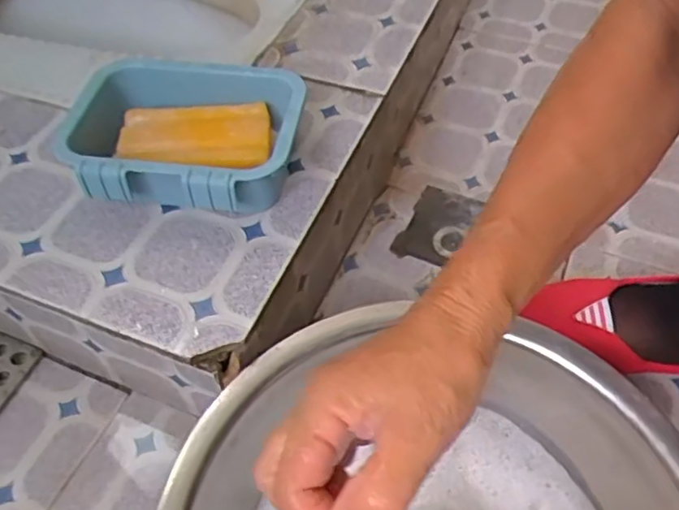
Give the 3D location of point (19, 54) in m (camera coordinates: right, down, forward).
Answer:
(-0.327, -0.206, 0.628)

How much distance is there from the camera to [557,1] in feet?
2.685

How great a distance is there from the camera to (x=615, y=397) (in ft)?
1.305

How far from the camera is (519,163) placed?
32.4cm

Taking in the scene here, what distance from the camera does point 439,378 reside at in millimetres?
258

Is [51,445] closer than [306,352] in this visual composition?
No

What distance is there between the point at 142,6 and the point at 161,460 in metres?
0.624

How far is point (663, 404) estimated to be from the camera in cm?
49.7

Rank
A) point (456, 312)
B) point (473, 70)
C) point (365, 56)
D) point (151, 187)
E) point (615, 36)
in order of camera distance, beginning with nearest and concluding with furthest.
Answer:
1. point (456, 312)
2. point (615, 36)
3. point (151, 187)
4. point (365, 56)
5. point (473, 70)

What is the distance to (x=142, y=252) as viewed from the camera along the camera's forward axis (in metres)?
0.457

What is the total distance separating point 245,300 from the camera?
429 millimetres

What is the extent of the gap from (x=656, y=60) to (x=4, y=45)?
614 mm

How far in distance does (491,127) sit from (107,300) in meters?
0.464

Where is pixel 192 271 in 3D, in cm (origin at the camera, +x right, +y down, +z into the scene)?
(-10.7, 1.2, 44.6)

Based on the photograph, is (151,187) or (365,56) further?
(365,56)

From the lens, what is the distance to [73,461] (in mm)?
473

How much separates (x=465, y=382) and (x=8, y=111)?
0.512 metres

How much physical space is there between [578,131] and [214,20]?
61.5cm

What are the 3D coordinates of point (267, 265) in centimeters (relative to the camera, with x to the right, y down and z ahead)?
(-5.3, 0.7, 44.8)

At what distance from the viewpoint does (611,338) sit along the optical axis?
0.476 meters

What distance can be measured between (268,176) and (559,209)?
20.8cm

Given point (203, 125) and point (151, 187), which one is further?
point (203, 125)

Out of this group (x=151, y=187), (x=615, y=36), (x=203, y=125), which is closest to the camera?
(x=615, y=36)
